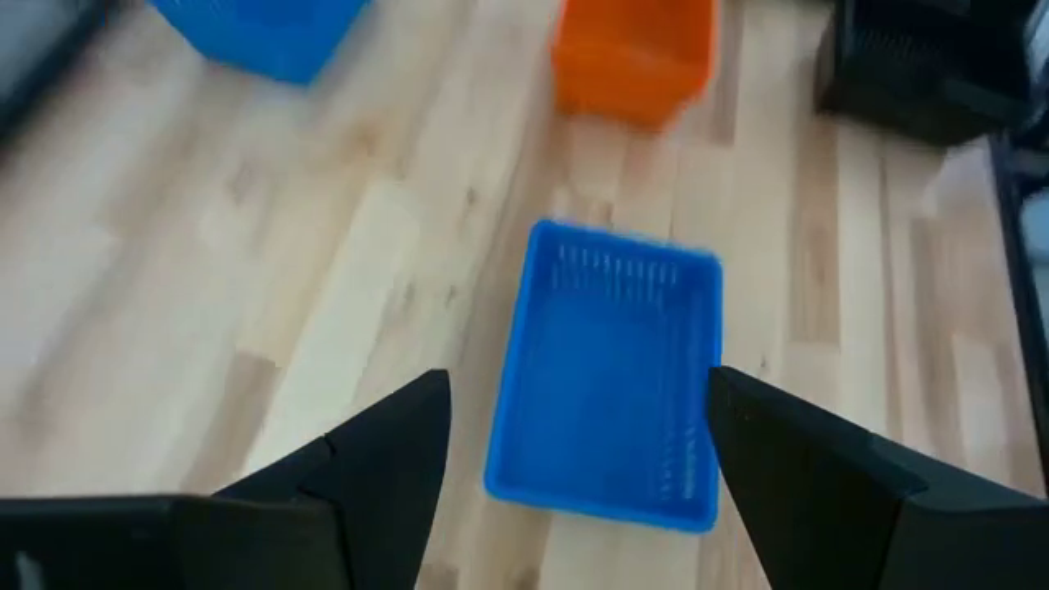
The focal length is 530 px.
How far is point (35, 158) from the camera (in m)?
0.350
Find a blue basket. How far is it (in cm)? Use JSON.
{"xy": [599, 448], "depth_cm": 32.2}
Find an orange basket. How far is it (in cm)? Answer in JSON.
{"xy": [625, 71], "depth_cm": 36.5}
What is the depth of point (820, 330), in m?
0.379
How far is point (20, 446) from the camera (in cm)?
28.5
